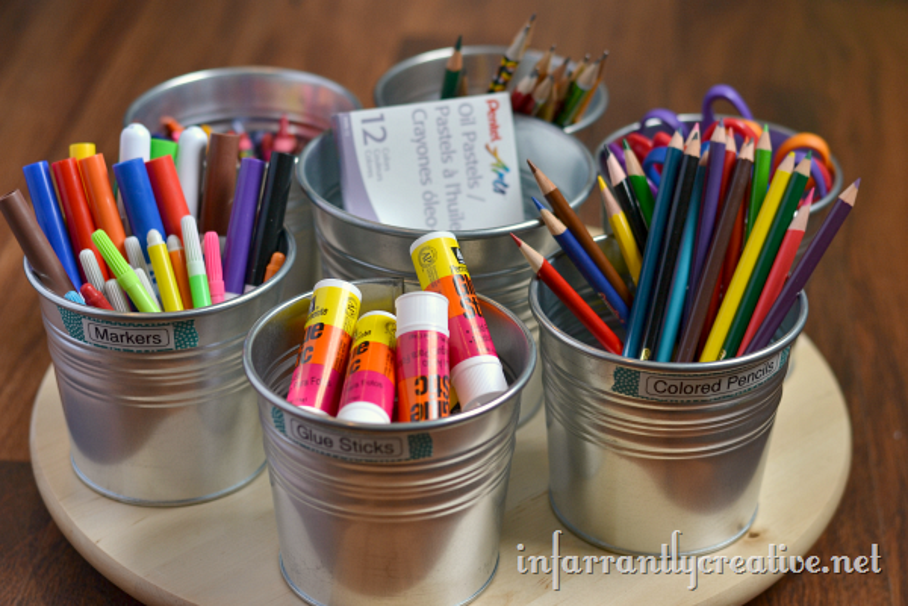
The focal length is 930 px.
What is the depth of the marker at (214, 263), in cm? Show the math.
Edge pixels: (209, 231), (218, 303)
Physical size across the line of sight ≈ 3.7 cm
Size in pixels = √((218 - 209)² + (303 - 231)²) = 73 px
Depth = focal length × physical size / size in pixels = 930 × 3.7 / 73 = 47.1 cm
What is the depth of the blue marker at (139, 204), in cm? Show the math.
Edge pixels: (118, 162), (148, 263)
Physical size across the line of sight ≈ 5.4 cm
Size in pixels = √((148 - 118)² + (263 - 162)²) = 105 px
Depth = focal length × physical size / size in pixels = 930 × 5.4 / 105 = 47.8 cm
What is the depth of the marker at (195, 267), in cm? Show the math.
Edge pixels: (187, 215), (202, 307)
Physical size across the line of sight ≈ 4.6 cm
Size in pixels = √((202 - 187)² + (307 - 215)²) = 93 px
Depth = focal length × physical size / size in pixels = 930 × 4.6 / 93 = 46.0 cm
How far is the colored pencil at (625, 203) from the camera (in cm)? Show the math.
Edge pixels: (608, 153), (645, 246)
Physical size across the line of sight ≈ 5.1 cm
Size in pixels = √((645 - 608)² + (246 - 153)²) = 100 px
Depth = focal length × physical size / size in pixels = 930 × 5.1 / 100 = 47.4 cm
